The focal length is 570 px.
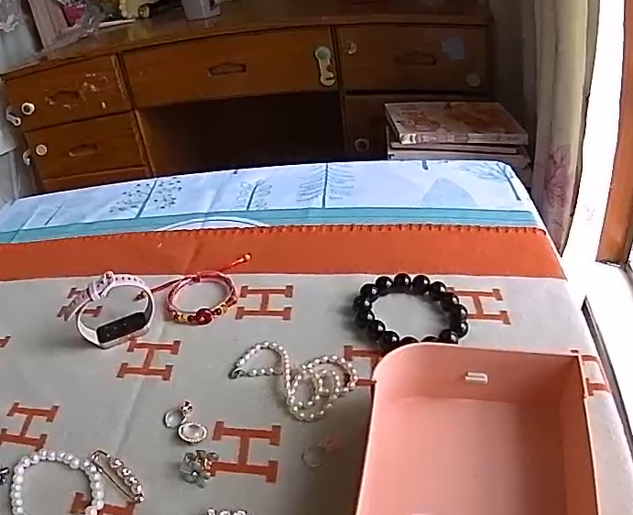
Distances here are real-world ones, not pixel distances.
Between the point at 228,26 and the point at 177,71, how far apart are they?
16.2 cm

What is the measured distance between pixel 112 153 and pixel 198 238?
3.065 feet

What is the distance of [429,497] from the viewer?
0.30 meters

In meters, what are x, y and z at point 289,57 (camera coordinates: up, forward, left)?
(0.446, 1.192, 0.043)

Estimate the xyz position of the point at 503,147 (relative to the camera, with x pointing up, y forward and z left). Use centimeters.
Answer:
(20.8, 96.8, -34.0)

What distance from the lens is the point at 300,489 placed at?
31.2 centimetres

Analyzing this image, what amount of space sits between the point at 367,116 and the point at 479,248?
81.0cm

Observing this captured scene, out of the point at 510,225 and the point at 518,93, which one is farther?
the point at 518,93

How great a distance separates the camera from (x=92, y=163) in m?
1.37

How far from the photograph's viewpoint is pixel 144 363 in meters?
0.41

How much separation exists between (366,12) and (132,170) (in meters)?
0.70

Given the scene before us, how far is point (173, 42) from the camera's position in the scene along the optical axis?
3.911 feet

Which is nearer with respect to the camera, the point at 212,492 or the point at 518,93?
the point at 212,492

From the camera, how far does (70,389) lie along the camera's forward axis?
0.39 metres

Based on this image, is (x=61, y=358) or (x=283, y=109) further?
(x=283, y=109)

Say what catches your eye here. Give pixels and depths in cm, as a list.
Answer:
- open pink box (480, 475): 30.7 cm

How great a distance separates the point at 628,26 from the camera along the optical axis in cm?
78.6

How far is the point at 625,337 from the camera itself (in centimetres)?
88.7
